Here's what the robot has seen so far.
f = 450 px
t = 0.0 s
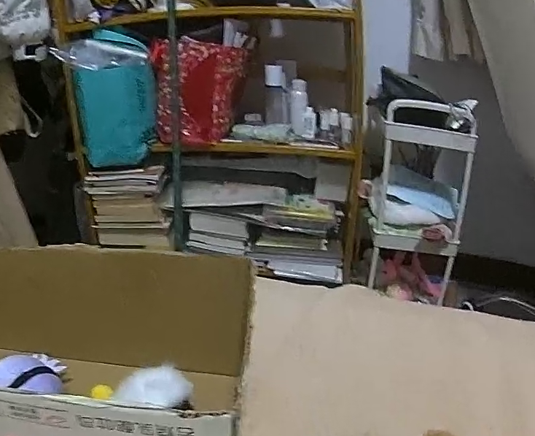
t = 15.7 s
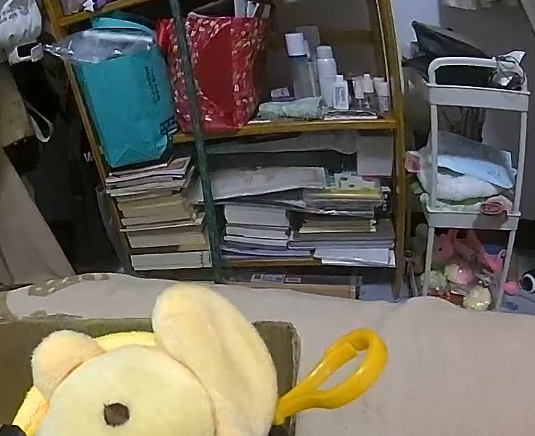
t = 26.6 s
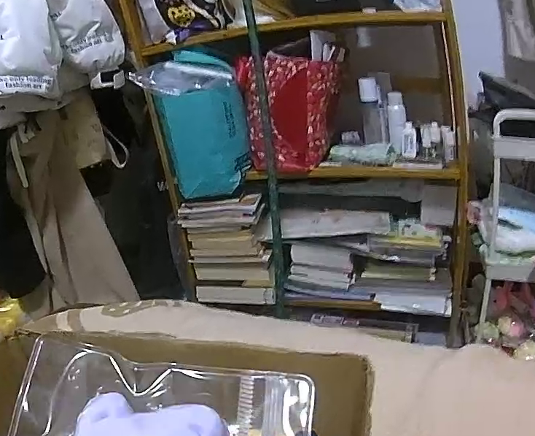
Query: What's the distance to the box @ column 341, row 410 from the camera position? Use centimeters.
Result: 23.6 cm
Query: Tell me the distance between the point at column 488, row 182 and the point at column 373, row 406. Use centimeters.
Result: 74.2 cm
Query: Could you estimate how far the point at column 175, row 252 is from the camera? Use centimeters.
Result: 113.0 cm
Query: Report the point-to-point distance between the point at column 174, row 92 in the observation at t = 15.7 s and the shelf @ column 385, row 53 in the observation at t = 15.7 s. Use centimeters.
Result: 45.3 cm
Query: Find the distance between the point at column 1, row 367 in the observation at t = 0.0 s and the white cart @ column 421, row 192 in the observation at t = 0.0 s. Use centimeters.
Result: 92.2 cm
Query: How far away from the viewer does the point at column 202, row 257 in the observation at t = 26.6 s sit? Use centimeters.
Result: 109.1 cm
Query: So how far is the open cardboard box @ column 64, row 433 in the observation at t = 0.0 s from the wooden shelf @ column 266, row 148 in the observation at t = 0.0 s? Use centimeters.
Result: 90.6 cm
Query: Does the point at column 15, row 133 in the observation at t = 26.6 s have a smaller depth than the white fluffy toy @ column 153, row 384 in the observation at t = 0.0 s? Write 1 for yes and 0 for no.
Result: 0
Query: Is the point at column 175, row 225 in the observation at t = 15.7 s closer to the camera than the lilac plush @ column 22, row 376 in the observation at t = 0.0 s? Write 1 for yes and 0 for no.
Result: 0
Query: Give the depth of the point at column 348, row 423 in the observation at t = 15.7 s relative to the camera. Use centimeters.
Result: 28.0 cm
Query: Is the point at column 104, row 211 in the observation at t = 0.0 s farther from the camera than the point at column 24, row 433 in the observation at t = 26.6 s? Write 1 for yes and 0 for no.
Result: 1
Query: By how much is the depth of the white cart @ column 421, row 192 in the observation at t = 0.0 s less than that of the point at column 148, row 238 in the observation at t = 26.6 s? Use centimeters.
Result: 16.3 cm
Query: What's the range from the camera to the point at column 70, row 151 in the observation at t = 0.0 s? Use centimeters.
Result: 112.2 cm
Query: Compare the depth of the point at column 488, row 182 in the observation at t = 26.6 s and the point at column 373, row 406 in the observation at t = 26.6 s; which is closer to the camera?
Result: the point at column 373, row 406 in the observation at t = 26.6 s
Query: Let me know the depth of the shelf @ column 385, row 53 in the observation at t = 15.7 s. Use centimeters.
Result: 88.6 cm
